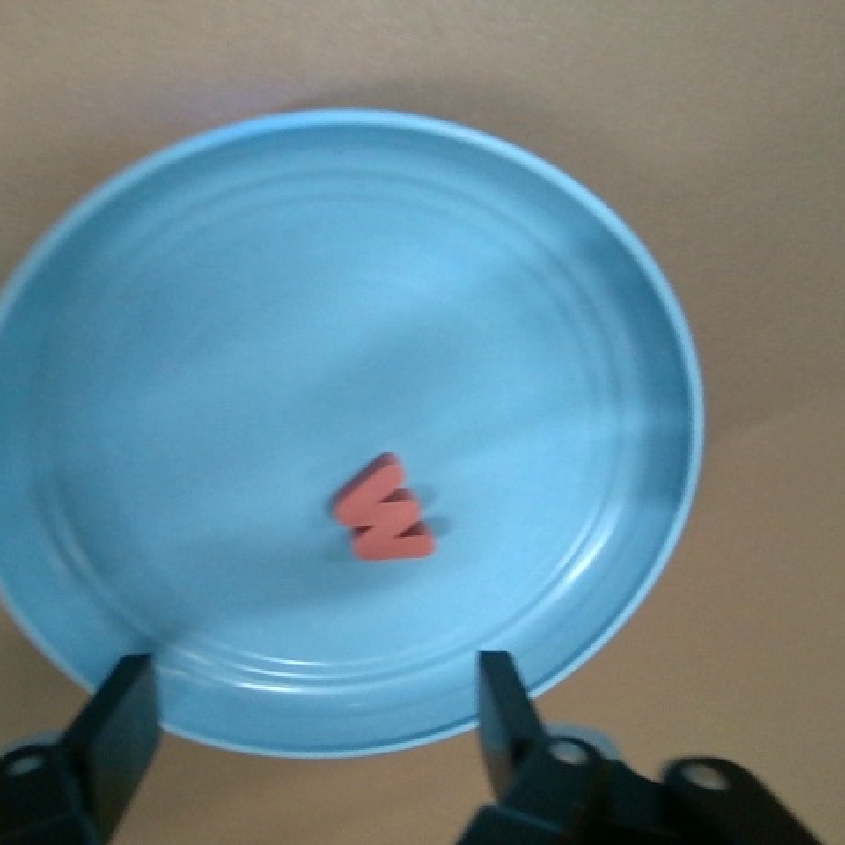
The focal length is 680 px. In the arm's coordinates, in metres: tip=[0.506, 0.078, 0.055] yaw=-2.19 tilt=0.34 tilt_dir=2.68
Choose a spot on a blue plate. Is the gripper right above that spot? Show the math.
Blue plate: at (307, 294)
Spot straight below the gripper: (316, 542)
Error right in the picture ≈ 0.000 m
Error up in the picture ≈ 0.079 m
Picture right, in the arm's axes = (cos(yaw), sin(yaw)) = (cos(-2.19), sin(-2.19)) = (-0.580, -0.814)
Picture up, in the arm's axes = (-sin(yaw), cos(yaw)) = (0.814, -0.580)
Move = error right · picture right + error up · picture up = 0.000 · (-0.580, -0.814) + 0.079 · (0.814, -0.580) = (0.064, -0.046) m
New position = tip + move = (0.506, 0.078) + (0.064, -0.046) = (0.570, 0.032) m
Length of the move = √(0.064² + (-0.046)²) = 0.079 m
Lined up (within 0.02 m)? 0.079 ≥ 0.02, so no
